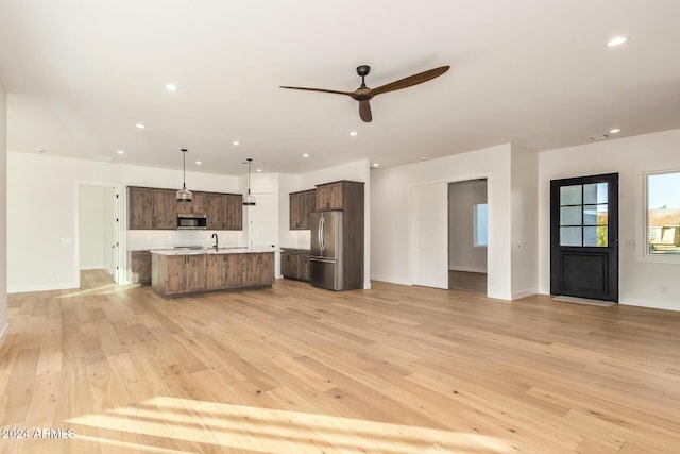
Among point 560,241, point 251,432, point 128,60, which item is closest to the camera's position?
point 251,432

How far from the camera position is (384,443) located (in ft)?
6.96

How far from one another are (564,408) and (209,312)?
15.6ft

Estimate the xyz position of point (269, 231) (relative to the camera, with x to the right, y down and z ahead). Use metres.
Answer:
(-1.94, 0.12, 9.74)

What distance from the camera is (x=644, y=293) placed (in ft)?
20.1

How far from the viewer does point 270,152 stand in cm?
725

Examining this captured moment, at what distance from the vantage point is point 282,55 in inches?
129

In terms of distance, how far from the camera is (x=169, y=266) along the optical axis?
6.66m

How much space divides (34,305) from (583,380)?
25.7 feet

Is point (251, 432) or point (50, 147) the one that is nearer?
point (251, 432)

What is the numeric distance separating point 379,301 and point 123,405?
14.9 ft

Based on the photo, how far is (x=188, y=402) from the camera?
262cm

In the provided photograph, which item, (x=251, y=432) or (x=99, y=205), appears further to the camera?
(x=99, y=205)

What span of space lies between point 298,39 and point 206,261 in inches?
204

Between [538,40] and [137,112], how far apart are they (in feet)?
15.7

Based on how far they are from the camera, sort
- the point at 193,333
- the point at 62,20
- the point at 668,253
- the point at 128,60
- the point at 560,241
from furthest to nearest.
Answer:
the point at 560,241, the point at 668,253, the point at 193,333, the point at 128,60, the point at 62,20

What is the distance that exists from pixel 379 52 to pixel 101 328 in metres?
4.77

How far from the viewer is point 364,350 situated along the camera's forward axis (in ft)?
12.5

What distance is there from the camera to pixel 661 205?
19.6ft

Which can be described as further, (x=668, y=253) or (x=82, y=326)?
(x=668, y=253)

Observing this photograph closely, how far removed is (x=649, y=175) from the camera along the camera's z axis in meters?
6.07

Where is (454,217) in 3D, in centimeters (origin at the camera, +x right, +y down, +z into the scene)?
(381, -32, 1182)

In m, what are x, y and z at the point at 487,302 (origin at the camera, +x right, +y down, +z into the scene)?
(2.66, 1.36, 6.39)
